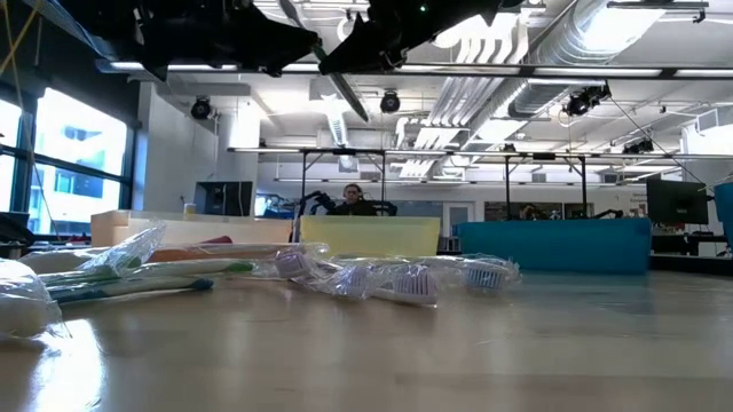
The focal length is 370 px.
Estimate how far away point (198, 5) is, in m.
0.472
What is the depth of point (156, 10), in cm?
46.2
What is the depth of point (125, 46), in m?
0.445
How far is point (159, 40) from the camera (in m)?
0.446
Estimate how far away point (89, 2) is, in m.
0.408
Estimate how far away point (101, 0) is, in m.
0.412
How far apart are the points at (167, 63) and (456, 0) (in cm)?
36.0
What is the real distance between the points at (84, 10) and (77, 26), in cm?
3.5
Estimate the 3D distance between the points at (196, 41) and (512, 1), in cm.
38.2
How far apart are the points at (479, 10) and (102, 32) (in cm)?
42.8
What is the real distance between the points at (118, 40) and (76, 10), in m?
0.045
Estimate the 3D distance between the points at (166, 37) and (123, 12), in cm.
4.7
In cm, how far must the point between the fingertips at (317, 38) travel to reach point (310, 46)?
1.7
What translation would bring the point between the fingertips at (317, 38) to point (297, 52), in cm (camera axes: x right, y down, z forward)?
-2.8, 0.9, 1.8
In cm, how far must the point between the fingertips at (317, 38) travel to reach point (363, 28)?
6.5
